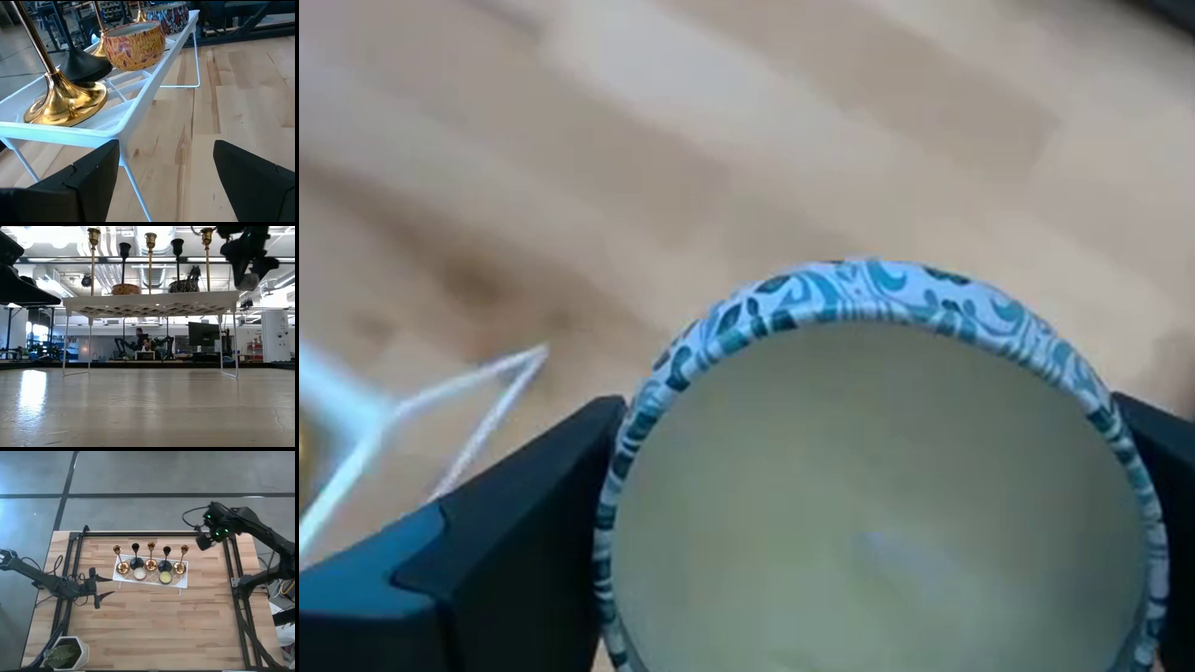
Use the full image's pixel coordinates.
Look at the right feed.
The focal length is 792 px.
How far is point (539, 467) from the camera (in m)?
0.083
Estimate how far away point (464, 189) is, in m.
0.339
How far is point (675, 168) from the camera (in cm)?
33.8
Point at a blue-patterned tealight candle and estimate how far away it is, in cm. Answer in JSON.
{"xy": [882, 516], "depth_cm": 8.4}
